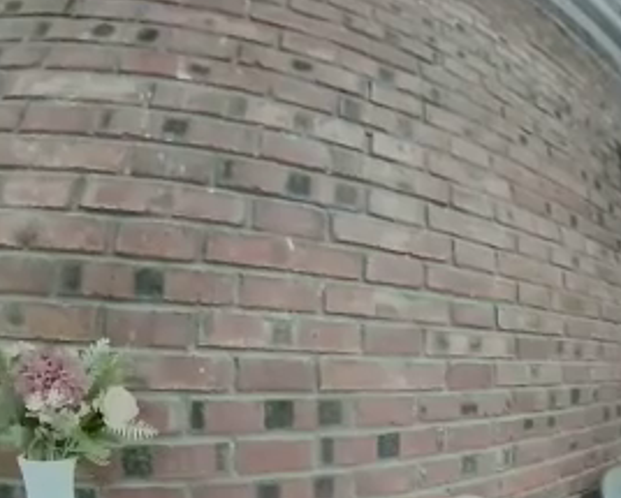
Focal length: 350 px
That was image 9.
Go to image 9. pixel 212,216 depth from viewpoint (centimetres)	54
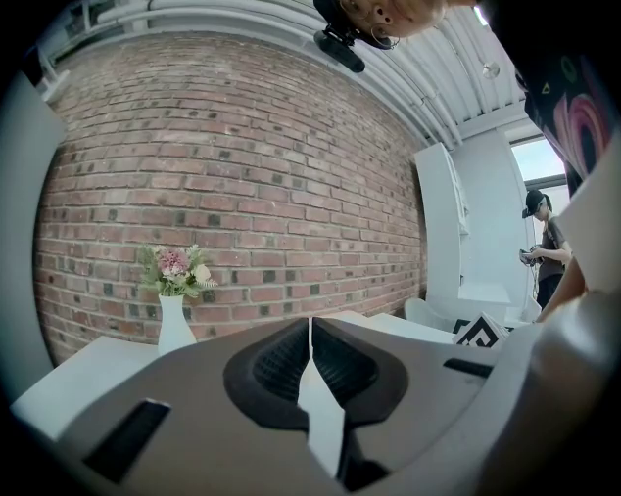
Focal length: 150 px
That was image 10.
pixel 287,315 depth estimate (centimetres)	52
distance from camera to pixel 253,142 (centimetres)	48
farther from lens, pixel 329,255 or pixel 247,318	pixel 329,255
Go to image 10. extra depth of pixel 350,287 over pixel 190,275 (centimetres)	40
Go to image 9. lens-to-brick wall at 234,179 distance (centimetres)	57
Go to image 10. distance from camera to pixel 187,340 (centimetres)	27
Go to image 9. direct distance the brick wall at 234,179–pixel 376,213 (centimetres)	24
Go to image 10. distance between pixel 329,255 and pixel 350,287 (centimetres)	19
